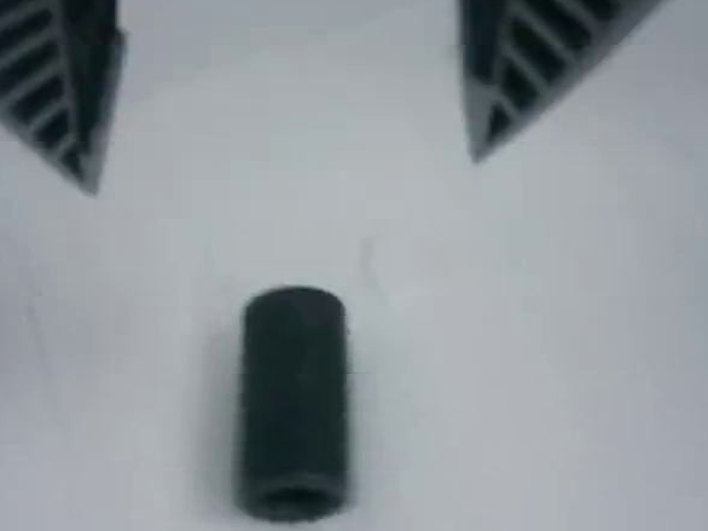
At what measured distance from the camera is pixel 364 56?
0.176m

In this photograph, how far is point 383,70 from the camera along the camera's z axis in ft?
0.583

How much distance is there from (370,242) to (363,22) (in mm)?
78

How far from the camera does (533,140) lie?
0.615 ft

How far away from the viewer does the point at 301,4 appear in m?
0.169

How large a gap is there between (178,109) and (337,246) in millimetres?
76

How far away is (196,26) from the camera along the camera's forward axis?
0.173 metres

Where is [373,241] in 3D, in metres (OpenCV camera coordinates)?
(0.008, -0.009, 0.210)

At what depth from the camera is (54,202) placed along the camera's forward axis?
0.680ft

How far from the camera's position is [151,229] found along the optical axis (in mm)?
211

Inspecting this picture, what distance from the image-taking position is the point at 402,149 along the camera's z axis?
0.191 m

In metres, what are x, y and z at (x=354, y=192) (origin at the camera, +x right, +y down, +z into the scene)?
(0.000, -0.027, 0.200)

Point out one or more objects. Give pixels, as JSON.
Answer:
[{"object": "black sleeve", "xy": [295, 403]}]

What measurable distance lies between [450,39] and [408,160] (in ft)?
0.136

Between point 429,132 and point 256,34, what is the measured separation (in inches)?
2.57
